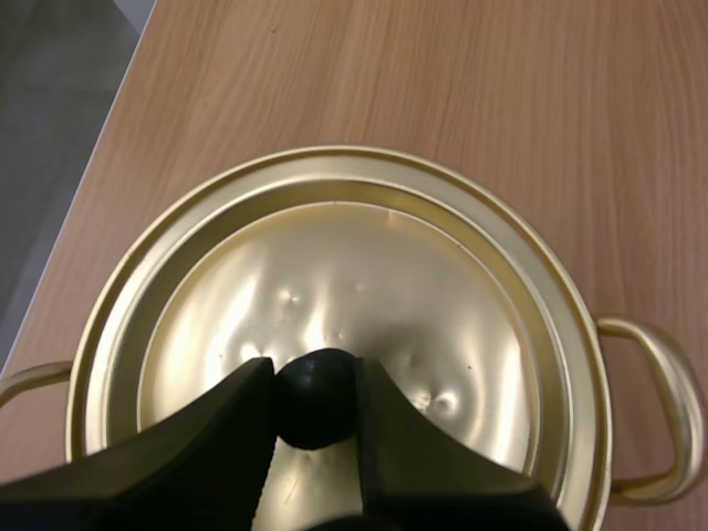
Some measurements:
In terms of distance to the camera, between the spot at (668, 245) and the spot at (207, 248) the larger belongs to the spot at (668, 245).
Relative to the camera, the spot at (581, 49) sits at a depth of 25.0 cm.
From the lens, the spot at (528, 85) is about 24.7 cm away.
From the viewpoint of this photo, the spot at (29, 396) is 22.7 cm away.
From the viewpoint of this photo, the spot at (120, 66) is 127.2 cm away.
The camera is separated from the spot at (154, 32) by 29.5 cm.
